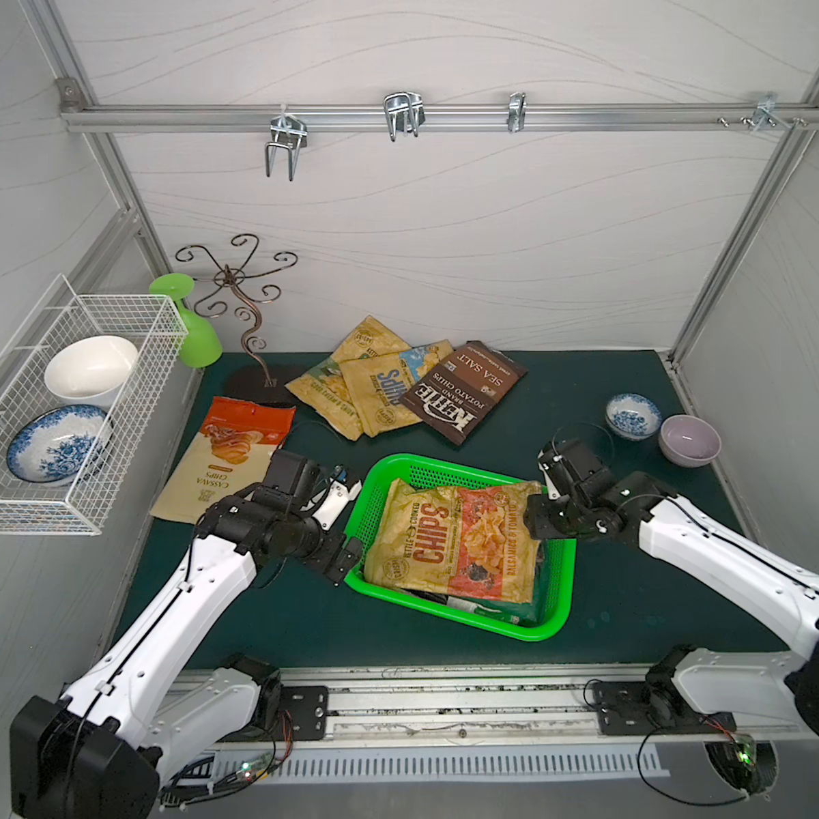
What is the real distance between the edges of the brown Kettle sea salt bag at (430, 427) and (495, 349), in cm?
26.9
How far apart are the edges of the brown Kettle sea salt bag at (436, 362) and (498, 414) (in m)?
0.193
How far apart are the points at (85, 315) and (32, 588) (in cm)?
40.9
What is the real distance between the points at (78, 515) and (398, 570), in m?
0.477
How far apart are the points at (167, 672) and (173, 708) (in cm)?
13.5
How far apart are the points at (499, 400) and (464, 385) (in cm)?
8.8
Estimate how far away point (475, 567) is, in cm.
84.7
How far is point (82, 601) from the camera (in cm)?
81.6
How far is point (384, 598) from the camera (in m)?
0.777
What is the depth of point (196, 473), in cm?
101.6
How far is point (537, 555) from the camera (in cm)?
85.4
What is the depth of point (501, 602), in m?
0.804
